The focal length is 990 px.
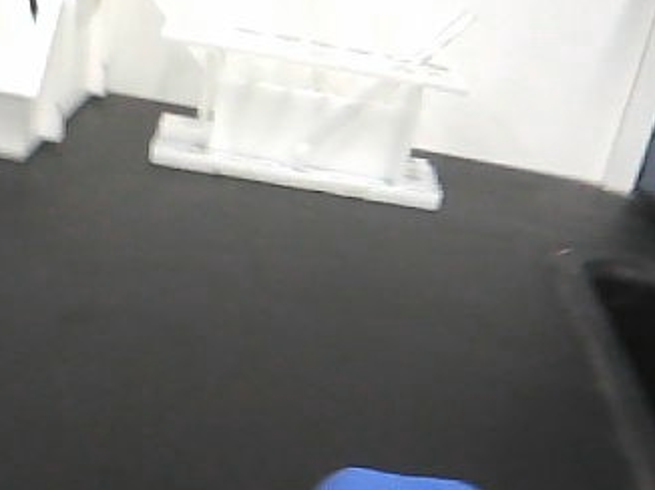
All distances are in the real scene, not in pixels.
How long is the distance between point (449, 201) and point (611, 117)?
0.668ft

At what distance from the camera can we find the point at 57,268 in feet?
1.791

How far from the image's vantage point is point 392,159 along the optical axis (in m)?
0.755

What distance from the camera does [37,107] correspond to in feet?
2.228

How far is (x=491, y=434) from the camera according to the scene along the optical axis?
0.463 metres

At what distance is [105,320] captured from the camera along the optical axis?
1.645 ft

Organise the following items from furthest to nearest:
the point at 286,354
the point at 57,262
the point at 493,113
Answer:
1. the point at 493,113
2. the point at 57,262
3. the point at 286,354

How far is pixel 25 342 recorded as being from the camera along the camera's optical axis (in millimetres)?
468

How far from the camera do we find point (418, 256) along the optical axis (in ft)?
2.149

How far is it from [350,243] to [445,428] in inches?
8.50

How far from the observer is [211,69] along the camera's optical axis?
2.419 feet

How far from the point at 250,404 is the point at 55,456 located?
9.4 centimetres

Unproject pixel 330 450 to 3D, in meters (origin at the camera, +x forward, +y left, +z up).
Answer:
(0.428, -0.001, -0.090)

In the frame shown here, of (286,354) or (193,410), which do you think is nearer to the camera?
(193,410)

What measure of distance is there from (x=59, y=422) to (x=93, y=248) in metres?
0.181

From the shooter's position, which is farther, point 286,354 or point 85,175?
point 85,175

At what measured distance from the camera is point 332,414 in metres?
0.456

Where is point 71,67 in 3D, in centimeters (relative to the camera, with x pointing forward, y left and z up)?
(74.5, 18.6, 12.9)

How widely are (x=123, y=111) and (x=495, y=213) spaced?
31.4cm

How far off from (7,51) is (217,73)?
15.0 centimetres

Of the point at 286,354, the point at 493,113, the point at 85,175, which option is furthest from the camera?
the point at 493,113

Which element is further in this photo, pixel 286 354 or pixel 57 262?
pixel 57 262

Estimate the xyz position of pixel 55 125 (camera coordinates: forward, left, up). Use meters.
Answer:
(0.722, 0.192, 0.084)
